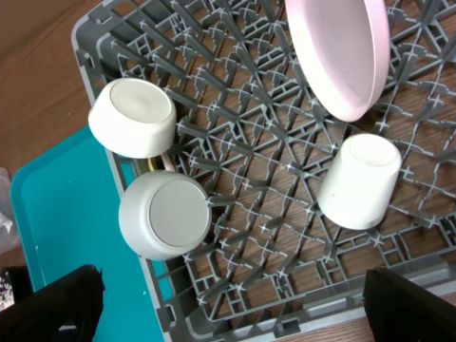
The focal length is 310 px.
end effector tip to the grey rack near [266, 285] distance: 34cm.
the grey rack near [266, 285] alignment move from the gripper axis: Right: 4cm and down: 24cm.
